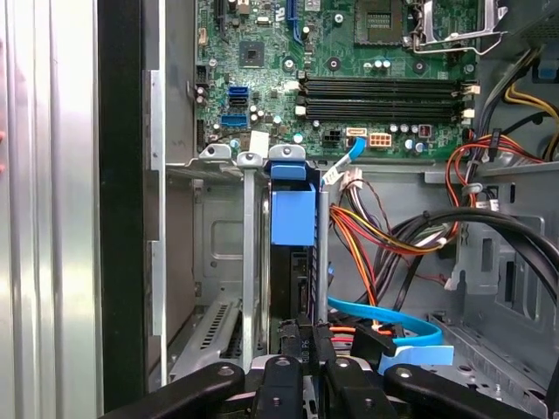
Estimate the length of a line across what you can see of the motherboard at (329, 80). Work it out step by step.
Actual size: about 23.7 cm
Opposite edges: (195, 80), (474, 80)
Size in pixels = 474 - 195 = 279 px
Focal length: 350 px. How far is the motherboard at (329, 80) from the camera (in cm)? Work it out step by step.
Distance from the camera = focal length * actual size / size in pixels = 350 * 23.7 / 279 = 29.7 cm
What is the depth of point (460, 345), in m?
0.258
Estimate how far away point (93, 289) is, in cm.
32.6
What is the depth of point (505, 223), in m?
0.225
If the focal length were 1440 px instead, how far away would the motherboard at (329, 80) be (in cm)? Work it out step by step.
Distance from the camera = focal length * actual size / size in pixels = 1440 * 23.7 / 279 = 122.3 cm
